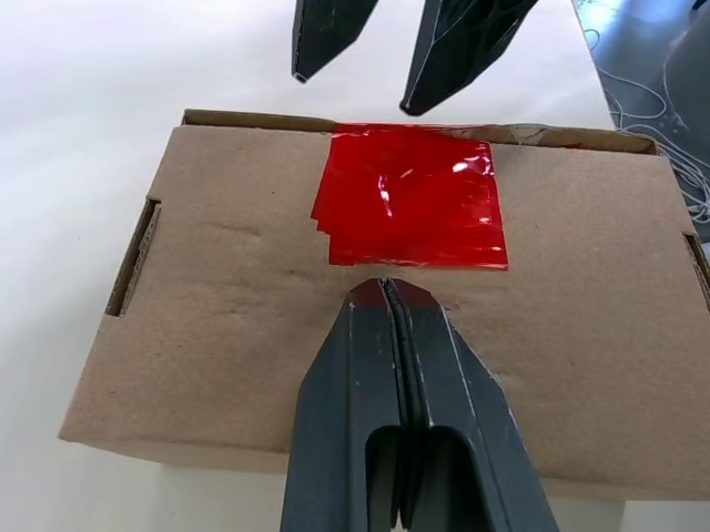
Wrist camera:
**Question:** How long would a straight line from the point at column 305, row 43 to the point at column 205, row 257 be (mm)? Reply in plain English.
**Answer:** Taking depth into account, the point at column 305, row 43 and the point at column 205, row 257 are 83 millimetres apart.

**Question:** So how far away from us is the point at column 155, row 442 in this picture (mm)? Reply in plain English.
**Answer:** The camera sees the point at column 155, row 442 at a depth of 85 millimetres.

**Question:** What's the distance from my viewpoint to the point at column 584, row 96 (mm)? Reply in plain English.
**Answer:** In this image, the depth of the point at column 584, row 96 is roughly 231 millimetres.

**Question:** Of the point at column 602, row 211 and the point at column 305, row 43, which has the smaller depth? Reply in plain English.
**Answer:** Measured from the camera, the closer of the point at column 602, row 211 and the point at column 305, row 43 is the point at column 602, row 211.

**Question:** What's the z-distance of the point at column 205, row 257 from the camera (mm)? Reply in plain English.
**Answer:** The point at column 205, row 257 has a depth from the camera of 106 millimetres.

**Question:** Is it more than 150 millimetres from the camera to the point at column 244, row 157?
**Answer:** No.

